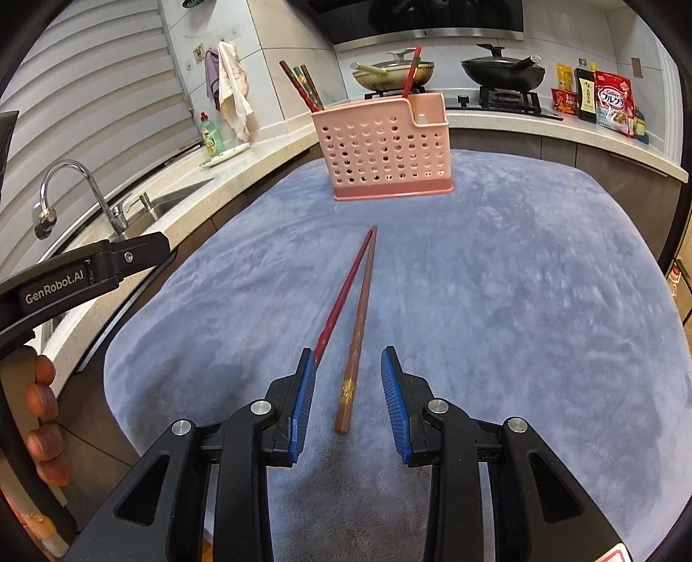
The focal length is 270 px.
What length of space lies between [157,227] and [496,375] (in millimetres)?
558

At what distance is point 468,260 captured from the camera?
9.68 inches

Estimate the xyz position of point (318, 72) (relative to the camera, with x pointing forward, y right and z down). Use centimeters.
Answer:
(87.8, -12.8, -94.9)

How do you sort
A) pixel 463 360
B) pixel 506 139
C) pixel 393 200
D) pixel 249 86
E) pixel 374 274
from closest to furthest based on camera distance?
pixel 463 360
pixel 374 274
pixel 393 200
pixel 506 139
pixel 249 86

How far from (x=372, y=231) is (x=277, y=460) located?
279 mm

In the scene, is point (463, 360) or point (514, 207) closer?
point (463, 360)

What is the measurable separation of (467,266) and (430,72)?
93.1 centimetres

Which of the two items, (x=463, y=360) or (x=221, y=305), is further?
(x=221, y=305)

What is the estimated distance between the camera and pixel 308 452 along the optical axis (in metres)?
0.15

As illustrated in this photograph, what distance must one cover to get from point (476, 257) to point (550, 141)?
63.3 centimetres

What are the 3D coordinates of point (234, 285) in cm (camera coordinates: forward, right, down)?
(29.8, -13.4, -0.6)

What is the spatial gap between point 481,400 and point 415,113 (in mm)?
378

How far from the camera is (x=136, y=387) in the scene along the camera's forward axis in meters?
0.22

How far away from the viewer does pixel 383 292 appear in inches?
9.47

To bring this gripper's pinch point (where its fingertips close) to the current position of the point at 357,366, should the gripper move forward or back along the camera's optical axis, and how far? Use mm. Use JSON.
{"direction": "forward", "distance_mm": 61}

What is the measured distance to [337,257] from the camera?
0.956ft

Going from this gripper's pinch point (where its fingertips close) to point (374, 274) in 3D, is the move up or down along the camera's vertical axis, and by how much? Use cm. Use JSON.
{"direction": "up", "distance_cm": 5.2}

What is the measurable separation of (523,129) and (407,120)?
1.653ft

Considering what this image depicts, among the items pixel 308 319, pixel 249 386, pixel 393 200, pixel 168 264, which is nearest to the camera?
pixel 249 386

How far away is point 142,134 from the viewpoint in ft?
2.21

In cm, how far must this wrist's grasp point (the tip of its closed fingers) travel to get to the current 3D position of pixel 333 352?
7.8

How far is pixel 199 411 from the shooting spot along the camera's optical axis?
0.19 metres

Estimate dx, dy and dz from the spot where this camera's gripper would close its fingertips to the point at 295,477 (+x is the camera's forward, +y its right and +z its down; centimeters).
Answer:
(1.0, -3.5, 8.4)

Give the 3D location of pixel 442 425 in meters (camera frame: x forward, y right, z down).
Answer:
(0.069, 0.028, 0.040)

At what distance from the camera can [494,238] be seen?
0.26 m

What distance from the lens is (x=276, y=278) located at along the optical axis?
0.953ft
